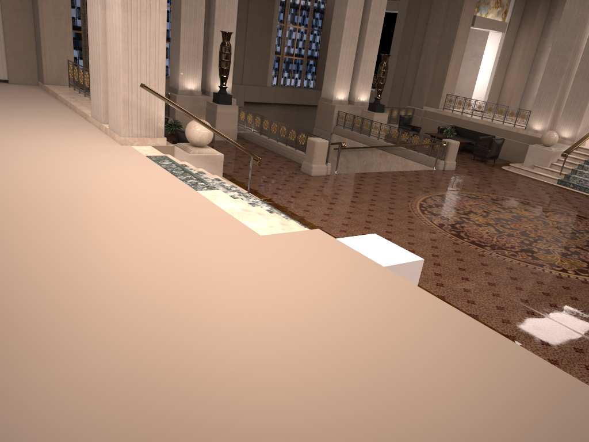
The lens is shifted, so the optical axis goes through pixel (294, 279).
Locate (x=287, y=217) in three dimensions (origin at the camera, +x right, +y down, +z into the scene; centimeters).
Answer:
(-10, -98, 802)

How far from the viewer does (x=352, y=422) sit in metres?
2.82

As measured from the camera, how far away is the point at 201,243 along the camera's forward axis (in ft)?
15.9

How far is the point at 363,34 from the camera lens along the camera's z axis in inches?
696

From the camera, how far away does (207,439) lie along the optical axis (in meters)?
2.56

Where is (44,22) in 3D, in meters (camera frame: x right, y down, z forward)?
(-5.72, -5.86, 11.58)

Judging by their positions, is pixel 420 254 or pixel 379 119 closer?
pixel 420 254

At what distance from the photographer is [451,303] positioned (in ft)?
21.9

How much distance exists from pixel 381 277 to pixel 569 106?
1476cm

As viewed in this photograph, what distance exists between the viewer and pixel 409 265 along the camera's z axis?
5580mm

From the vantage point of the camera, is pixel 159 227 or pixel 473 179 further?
pixel 473 179

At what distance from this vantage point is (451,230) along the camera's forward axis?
31.4 ft

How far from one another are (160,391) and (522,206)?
11249 mm

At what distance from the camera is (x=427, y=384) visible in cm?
325

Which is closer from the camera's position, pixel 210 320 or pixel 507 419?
pixel 507 419

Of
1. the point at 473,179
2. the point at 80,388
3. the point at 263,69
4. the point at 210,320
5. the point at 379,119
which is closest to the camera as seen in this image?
the point at 80,388

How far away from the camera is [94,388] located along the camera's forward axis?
2.80 meters

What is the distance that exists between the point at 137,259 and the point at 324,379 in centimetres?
210

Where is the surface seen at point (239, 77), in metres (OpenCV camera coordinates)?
(-2.47, -9.06, 22.76)

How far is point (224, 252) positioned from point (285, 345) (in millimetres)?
1578

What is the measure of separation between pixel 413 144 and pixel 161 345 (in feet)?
43.4

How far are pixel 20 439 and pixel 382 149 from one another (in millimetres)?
15331

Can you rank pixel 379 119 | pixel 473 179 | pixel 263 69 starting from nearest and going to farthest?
pixel 473 179, pixel 379 119, pixel 263 69
